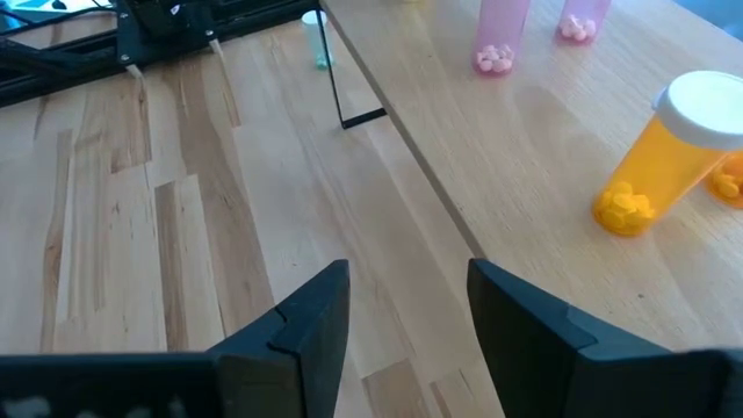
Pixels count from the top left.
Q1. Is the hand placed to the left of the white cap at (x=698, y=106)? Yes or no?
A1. Yes

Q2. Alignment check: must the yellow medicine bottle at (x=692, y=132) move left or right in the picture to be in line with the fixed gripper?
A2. left

